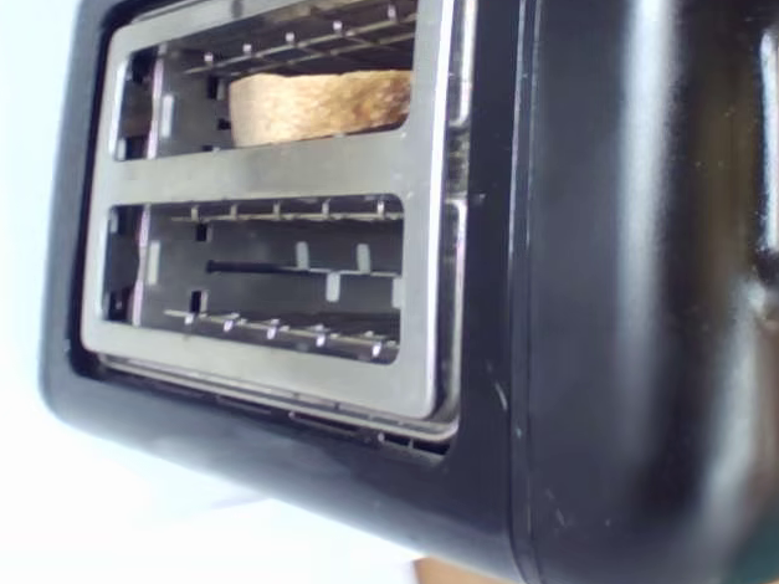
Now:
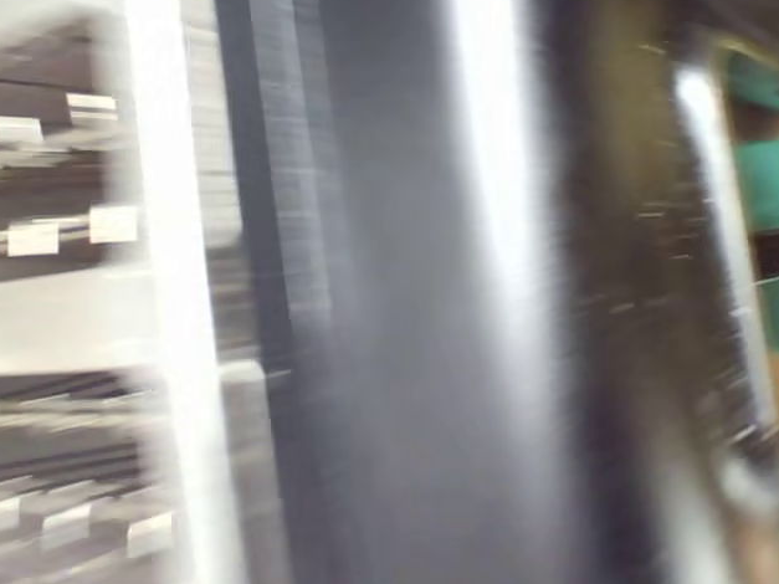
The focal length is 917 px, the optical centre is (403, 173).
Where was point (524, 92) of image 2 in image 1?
[665, 40]
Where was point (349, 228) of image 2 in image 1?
[550, 115]
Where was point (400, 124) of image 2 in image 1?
[589, 54]
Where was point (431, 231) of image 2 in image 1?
[597, 119]
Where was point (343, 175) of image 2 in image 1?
[551, 83]
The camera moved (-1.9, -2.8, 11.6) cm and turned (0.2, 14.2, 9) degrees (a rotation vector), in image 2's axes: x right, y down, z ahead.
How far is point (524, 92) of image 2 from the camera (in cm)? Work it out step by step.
Match in image 1: (665, 40)
Lens distortion: small
Without the rotation = (665, 40) rotated by (-0.2, -14.2, -9) degrees = (409, 27)
Shift in x = 409 - 524 = -115 px
Pixels from centre = 409 - 403 = 6 px
Depth = (focal length * move right - pixels from centre * move ahead) / shift = (917 * (-1.9) - 6 * 11.6) / (-115) = (-1742.3 - 69.6) / (-115) = -1811.9 / (-115) = 15.8 cm
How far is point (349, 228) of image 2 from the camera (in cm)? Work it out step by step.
Match in image 1: (550, 115)
Lens distortion: small
Without the rotation = (550, 115) rotated by (-0.2, -14.2, -9) degrees = (312, 114)
Shift in y = 114 - 228 = -114 px
Pixels from centre = 114 - 173 = -59 px
Depth = (focal length * move down - pixels from centre * move ahead) / shift = (917 * (-2.8) - (-59) * 11.6) / (-114) = (-2567.6 - (-684.4)) / (-114) = -1883.2 / (-114) = 16.5 cm
